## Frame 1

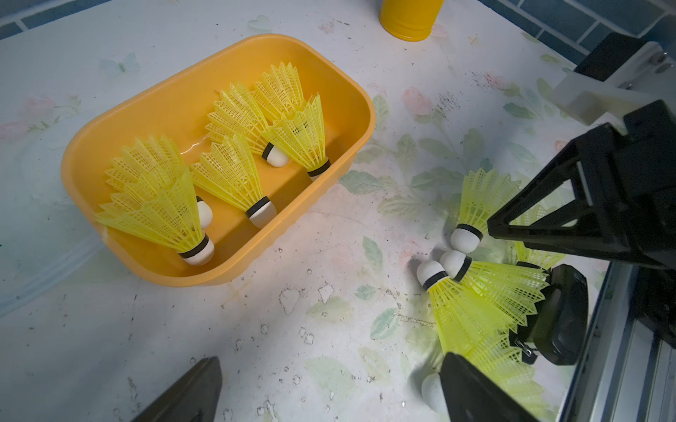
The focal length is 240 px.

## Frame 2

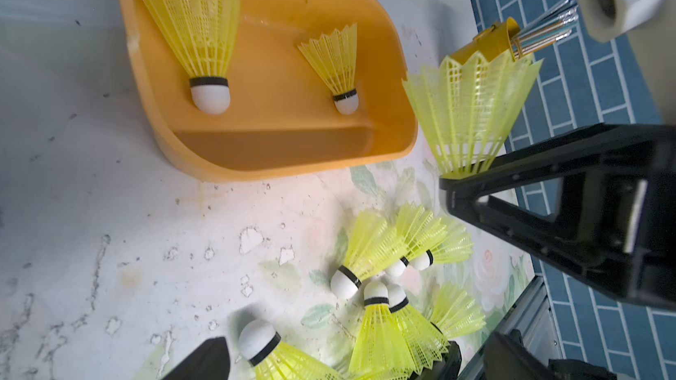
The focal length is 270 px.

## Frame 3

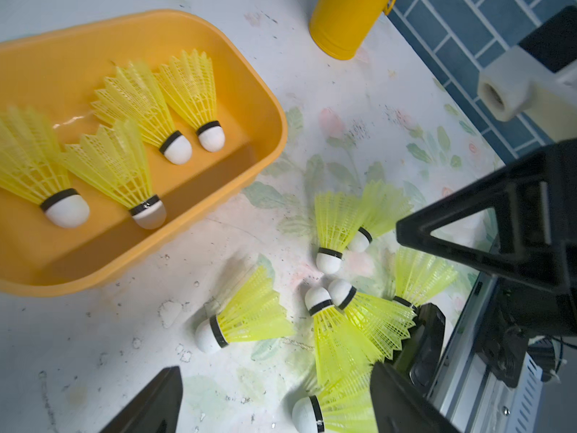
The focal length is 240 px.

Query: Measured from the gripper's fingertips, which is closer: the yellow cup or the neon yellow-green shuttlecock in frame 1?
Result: the neon yellow-green shuttlecock
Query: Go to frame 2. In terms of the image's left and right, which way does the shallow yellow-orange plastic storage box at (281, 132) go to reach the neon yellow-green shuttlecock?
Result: right
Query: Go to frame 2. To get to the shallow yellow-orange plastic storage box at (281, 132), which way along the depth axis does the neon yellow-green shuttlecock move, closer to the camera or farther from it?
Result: farther
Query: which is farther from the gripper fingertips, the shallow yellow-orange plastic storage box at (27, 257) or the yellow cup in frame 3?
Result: the yellow cup
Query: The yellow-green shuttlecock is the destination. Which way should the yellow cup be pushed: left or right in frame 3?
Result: left
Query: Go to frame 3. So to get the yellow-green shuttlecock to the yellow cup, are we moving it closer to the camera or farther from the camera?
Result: farther
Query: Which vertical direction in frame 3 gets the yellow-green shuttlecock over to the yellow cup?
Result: up
